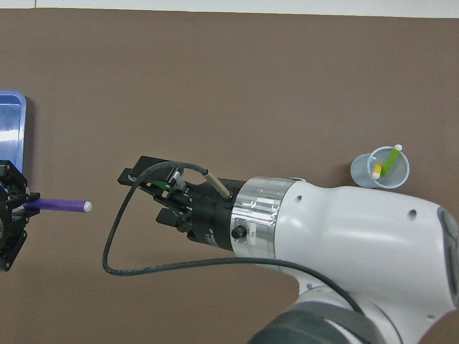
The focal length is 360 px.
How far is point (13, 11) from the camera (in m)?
0.93
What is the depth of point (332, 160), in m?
0.89
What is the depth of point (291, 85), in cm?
91.0
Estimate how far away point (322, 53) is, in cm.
92.8
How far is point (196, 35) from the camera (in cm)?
93.0
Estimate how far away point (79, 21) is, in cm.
92.6
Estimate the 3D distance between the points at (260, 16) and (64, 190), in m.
0.65
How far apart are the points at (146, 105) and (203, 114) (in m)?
0.14
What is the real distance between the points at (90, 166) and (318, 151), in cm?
55.5
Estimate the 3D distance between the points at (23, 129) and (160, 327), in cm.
55.5
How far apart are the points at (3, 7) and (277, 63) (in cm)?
71.3
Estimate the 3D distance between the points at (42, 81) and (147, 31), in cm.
29.0
